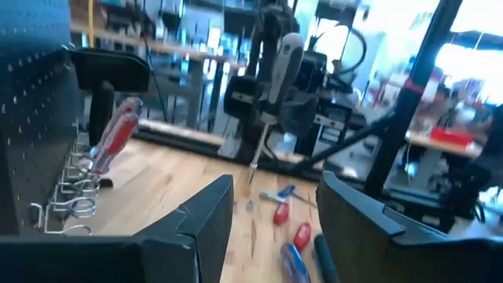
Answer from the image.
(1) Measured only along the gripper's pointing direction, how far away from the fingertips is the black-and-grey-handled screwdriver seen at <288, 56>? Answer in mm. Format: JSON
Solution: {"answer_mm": 186}
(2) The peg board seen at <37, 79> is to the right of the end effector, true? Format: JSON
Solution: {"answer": false}
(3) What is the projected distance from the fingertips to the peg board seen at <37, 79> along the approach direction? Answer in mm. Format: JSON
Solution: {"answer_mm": 161}
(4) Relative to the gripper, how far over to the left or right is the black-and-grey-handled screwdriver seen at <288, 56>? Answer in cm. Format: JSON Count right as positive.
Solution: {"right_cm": 2.6}
